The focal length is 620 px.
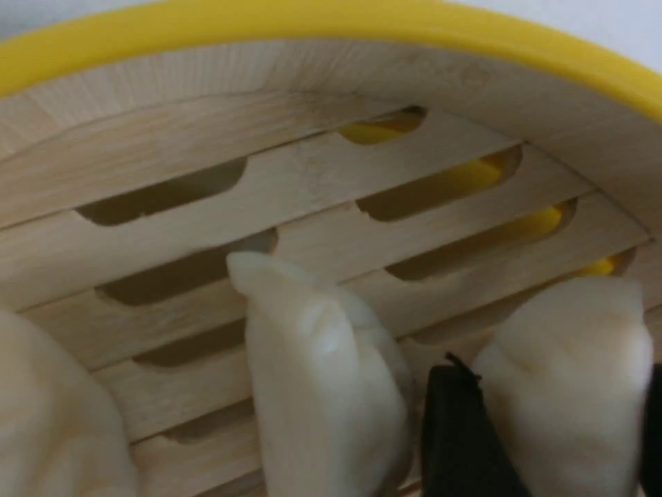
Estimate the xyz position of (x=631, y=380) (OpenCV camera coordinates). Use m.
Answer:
(0.049, 0.022, 0.104)

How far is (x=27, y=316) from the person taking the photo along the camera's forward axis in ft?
0.337

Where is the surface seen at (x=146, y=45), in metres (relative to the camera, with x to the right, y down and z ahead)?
(-0.025, -0.028, 0.085)

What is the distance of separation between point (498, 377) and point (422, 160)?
0.044 metres

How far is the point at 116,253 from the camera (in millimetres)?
108

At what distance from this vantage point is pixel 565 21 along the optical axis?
0.176 metres

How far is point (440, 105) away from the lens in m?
0.122

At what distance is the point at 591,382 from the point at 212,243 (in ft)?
0.226

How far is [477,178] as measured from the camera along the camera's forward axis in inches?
5.12

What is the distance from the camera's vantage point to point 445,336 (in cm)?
12.2

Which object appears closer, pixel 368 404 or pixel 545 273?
pixel 368 404

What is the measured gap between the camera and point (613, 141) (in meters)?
0.118

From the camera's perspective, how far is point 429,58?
106mm

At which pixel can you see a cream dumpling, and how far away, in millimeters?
[559, 332], 109 millimeters

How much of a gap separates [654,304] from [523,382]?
48 millimetres

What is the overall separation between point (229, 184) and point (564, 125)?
64 millimetres

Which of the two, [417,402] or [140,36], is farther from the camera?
[417,402]

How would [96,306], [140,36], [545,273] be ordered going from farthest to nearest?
[545,273] > [96,306] > [140,36]
